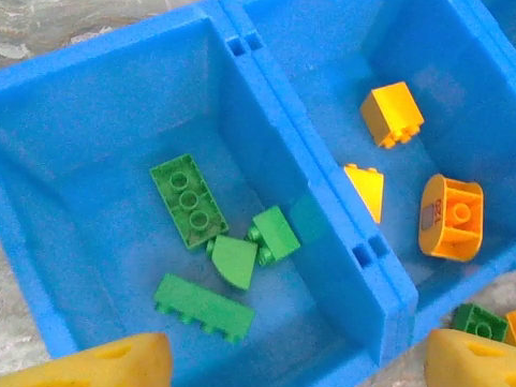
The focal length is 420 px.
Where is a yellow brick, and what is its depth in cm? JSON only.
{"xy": [391, 115], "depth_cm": 33.5}
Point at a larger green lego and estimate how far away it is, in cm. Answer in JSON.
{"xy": [179, 295], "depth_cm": 26.8}
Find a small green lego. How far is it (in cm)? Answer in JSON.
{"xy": [269, 231], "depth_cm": 27.3}
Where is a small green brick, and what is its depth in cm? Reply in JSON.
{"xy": [474, 319], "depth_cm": 32.1}
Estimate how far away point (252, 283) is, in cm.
30.9
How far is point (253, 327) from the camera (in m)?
0.301
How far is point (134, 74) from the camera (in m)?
0.249
